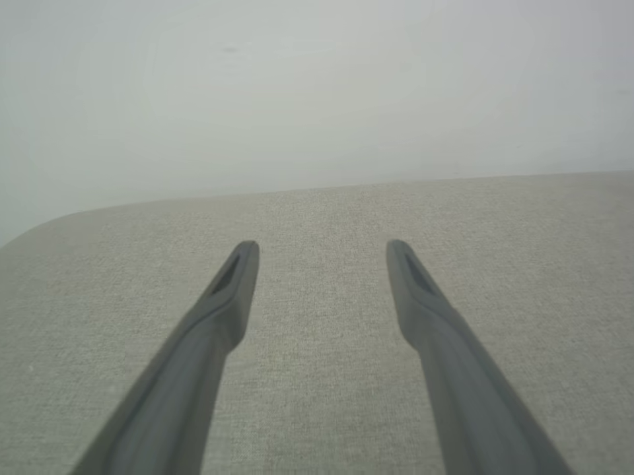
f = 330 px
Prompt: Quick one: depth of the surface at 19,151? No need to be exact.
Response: 23in

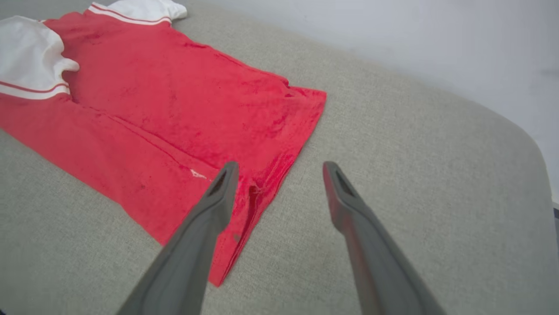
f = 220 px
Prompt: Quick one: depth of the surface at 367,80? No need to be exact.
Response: 13in

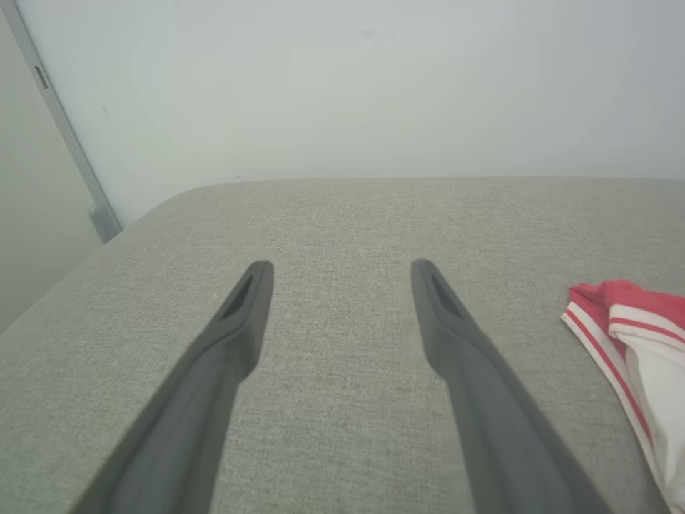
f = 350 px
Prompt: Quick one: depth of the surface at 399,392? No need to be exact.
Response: 8in

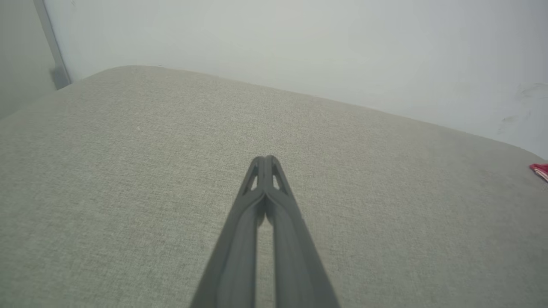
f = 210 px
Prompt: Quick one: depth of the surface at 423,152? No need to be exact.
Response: 14in

